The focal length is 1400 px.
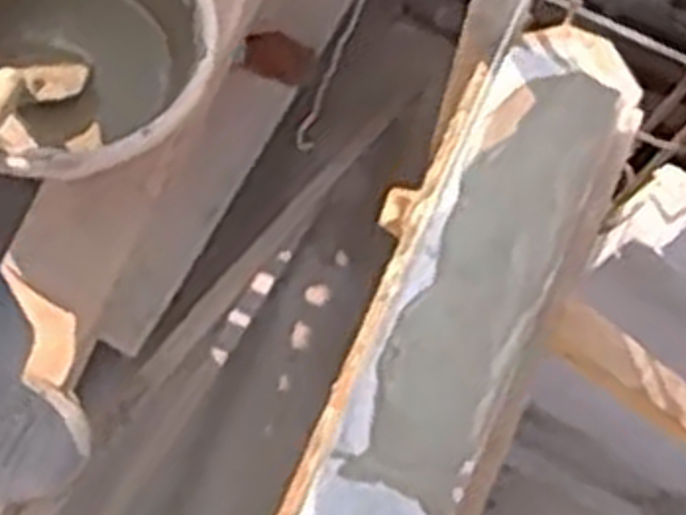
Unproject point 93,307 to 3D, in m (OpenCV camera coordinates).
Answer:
(-0.221, 0.044, 1.256)

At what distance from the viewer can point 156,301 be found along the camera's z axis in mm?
2698

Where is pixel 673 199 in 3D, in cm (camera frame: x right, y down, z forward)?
(27.6, -4.8, 116.8)

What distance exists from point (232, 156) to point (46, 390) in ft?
5.093

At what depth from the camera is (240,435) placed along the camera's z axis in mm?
2794

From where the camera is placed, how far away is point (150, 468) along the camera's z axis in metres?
2.827

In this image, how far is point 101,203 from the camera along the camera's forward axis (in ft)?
4.077

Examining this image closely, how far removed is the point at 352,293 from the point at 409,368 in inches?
81.96

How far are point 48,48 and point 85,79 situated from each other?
0.153 ft

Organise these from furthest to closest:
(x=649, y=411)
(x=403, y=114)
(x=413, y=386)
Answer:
(x=403, y=114) > (x=649, y=411) > (x=413, y=386)

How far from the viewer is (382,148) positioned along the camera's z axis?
2.895 meters

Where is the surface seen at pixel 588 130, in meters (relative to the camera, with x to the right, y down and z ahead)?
(0.136, -0.070, 0.773)

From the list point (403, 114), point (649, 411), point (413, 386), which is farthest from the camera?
point (403, 114)

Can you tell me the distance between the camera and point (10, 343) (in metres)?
0.889

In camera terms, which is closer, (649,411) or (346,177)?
(649,411)

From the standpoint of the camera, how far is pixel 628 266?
4.229ft

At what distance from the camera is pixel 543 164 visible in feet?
2.514

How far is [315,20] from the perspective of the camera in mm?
2742

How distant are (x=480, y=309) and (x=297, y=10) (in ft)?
6.792

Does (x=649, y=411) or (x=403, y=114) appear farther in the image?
(x=403, y=114)

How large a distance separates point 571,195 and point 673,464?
1.710 m

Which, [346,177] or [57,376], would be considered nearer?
[57,376]
